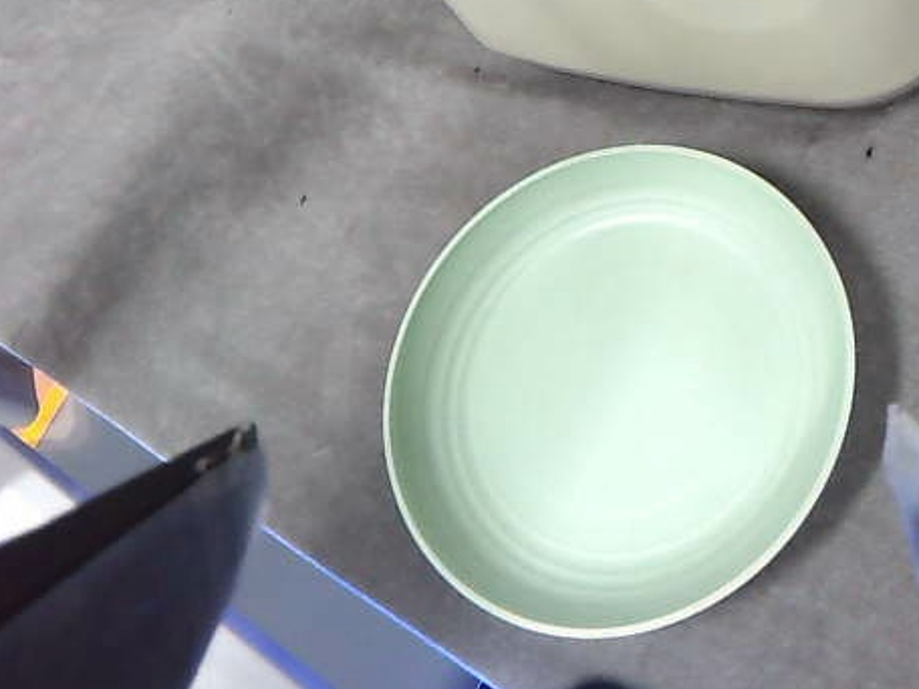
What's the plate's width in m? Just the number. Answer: 0.198
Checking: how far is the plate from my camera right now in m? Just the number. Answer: 0.378
